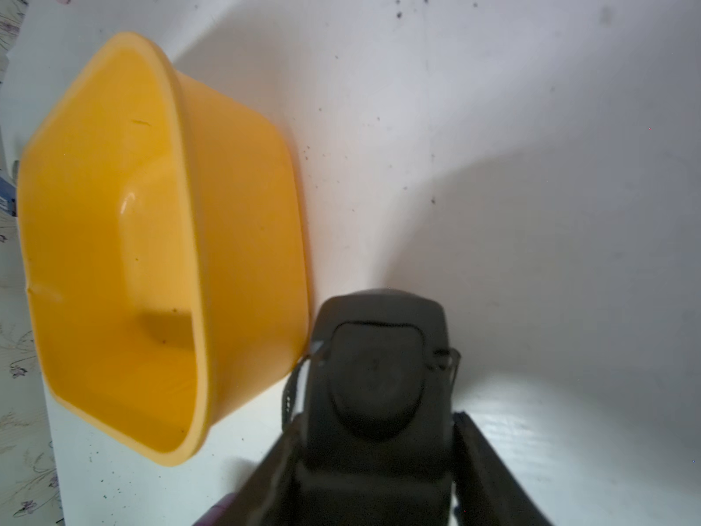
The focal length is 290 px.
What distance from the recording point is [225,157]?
0.379 feet

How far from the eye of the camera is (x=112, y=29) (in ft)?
0.919

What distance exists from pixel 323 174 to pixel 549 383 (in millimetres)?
126

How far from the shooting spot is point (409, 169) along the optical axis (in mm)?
122

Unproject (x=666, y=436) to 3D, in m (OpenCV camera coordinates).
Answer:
(0.097, 0.050, 0.082)

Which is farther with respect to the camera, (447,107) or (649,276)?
(447,107)

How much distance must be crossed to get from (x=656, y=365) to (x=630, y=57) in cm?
8.6

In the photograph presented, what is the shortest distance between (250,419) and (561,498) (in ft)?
0.585

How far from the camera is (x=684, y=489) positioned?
0.265 feet

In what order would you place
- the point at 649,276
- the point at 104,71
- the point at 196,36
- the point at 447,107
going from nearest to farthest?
1. the point at 649,276
2. the point at 447,107
3. the point at 104,71
4. the point at 196,36

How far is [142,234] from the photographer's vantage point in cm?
26.9

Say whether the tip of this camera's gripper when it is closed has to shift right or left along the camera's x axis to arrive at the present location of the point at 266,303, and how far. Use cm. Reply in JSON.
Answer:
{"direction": "left", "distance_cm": 4.4}

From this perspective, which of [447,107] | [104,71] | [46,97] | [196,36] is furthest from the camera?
[46,97]

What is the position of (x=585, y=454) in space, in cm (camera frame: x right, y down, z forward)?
(8.1, 6.2, 9.5)

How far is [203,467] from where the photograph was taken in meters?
0.249

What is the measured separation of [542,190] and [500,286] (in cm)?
3.4

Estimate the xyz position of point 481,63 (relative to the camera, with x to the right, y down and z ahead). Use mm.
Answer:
(48, -68, 103)

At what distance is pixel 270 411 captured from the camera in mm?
192

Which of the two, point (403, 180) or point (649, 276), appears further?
point (403, 180)

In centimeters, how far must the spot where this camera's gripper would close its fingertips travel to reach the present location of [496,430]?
5.3

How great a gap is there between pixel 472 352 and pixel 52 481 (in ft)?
2.669

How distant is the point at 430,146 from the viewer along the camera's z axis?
0.382 feet

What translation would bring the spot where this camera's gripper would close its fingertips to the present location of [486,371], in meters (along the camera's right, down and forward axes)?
(0.045, -0.010, 0.017)

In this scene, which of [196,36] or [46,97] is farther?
[46,97]

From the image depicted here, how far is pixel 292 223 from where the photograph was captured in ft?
0.474

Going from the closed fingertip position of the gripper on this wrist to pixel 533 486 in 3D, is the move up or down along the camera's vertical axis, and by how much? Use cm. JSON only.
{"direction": "down", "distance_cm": 2.8}

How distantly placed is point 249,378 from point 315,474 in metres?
0.067
